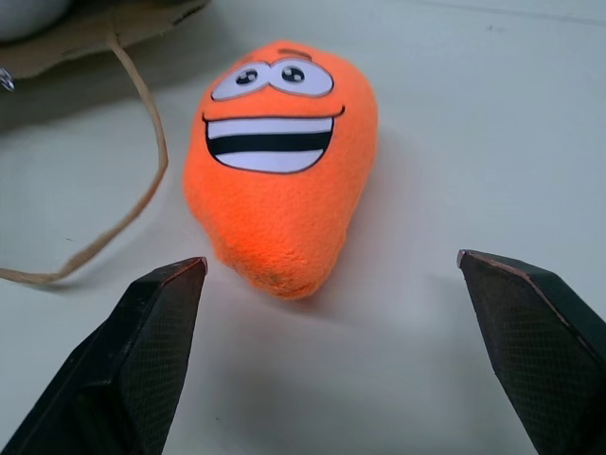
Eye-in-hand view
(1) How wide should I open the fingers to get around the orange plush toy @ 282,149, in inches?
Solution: 2.4
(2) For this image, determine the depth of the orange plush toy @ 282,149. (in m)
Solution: 0.116
